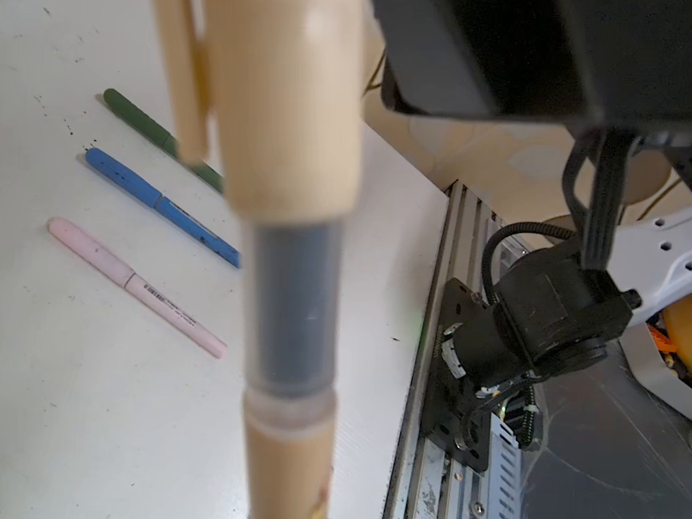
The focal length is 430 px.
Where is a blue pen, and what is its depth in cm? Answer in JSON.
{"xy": [116, 172], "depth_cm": 31.8}
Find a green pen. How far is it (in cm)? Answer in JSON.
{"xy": [120, 105], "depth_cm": 35.3}
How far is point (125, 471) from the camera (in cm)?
23.9
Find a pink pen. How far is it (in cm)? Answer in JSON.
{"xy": [65, 231], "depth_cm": 27.9}
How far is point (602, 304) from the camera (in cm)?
30.5
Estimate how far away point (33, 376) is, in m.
0.238
